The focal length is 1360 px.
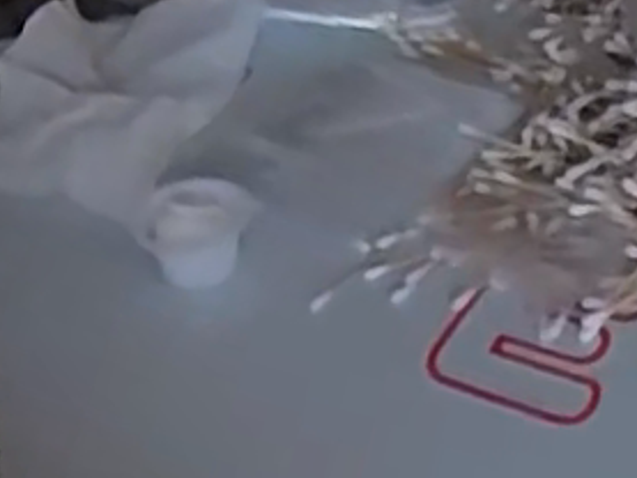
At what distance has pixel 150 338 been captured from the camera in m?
0.60

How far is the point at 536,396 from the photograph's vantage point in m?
0.54

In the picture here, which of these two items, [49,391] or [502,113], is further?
[502,113]

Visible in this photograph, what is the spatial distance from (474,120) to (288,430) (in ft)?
0.67

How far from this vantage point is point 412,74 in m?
0.72

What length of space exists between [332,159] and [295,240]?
6.2cm

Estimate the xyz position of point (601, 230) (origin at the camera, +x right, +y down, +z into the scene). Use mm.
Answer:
(122, -4, 603)

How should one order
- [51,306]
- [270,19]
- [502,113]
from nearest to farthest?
[51,306]
[502,113]
[270,19]

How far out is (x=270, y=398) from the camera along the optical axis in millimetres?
562

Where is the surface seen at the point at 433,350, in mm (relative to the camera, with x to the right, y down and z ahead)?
(46, 44, 563)

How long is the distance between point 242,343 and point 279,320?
0.02 m

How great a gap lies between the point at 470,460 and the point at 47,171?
0.27 m

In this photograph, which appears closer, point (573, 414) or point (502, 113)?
point (573, 414)

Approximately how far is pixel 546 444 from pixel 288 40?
334 millimetres

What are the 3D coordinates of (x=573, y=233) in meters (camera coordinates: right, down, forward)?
(0.111, -0.003, 0.608)

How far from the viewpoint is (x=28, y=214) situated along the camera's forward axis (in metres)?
0.65

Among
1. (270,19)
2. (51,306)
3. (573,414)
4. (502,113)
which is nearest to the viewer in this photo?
(573,414)

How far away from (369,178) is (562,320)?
5.10 inches

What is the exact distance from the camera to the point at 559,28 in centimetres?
70.5

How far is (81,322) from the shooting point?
60.3 cm

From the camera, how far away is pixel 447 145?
0.66 m

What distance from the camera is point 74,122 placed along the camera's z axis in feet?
2.27

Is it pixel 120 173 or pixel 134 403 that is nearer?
pixel 134 403
